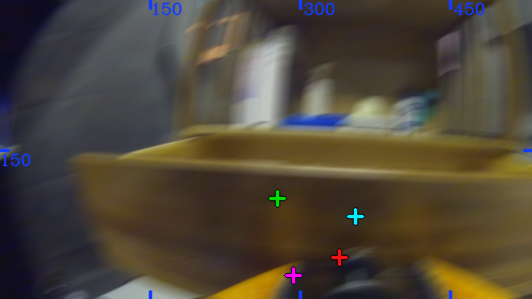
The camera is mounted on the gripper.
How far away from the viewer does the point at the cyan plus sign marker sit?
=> About 12.3 cm.
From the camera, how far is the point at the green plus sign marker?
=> Maybe 13.6 cm.
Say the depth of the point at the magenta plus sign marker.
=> It's 12.3 cm away.
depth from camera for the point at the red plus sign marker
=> Looks like 13.0 cm.
